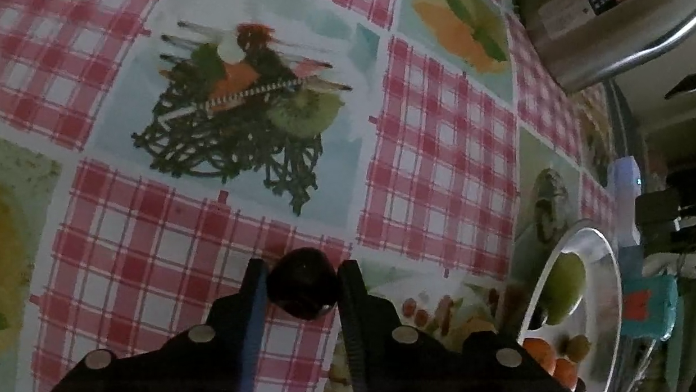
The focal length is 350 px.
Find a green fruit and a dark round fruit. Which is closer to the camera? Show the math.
Green fruit: pixel (565, 285), depth ≈ 17.4 cm
Dark round fruit: pixel (303, 285), depth ≈ 11.7 cm
Compare the depths: 11.7 < 17.4
Answer: dark round fruit
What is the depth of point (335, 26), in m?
0.174
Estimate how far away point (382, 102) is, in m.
0.174
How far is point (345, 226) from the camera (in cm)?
15.4
